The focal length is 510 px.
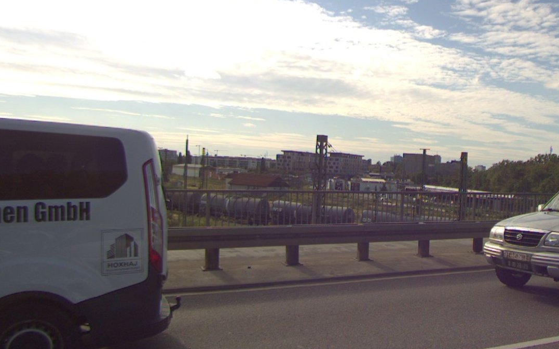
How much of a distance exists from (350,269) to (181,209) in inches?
172

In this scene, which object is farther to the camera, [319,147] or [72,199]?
[319,147]

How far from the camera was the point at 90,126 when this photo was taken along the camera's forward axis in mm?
4222

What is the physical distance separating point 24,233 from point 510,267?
6243 mm

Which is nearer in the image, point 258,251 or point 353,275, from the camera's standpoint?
point 353,275

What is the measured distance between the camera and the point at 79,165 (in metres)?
4.11

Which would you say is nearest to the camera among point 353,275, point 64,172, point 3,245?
point 3,245

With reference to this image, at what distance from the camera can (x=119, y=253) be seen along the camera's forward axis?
4.12m

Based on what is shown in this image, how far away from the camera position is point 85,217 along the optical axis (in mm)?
4050

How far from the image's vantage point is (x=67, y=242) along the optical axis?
4.01 meters

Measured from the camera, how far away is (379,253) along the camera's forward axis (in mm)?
9286

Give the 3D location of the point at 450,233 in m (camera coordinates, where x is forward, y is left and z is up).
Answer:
(9.37, -3.27, -1.08)

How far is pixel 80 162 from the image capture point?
420cm

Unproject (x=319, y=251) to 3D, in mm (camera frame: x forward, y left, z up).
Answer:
(9421, -770, -1366)

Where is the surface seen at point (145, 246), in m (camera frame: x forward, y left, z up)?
(4.24, 1.03, -0.55)

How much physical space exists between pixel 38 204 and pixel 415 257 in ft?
21.9

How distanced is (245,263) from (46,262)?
182 inches

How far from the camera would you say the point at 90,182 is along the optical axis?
4088 mm

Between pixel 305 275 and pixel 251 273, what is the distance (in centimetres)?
83

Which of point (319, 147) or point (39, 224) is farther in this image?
point (319, 147)

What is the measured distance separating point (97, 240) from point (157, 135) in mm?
913

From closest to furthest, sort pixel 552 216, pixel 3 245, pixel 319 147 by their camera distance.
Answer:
pixel 3 245 < pixel 552 216 < pixel 319 147

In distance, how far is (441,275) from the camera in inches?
312
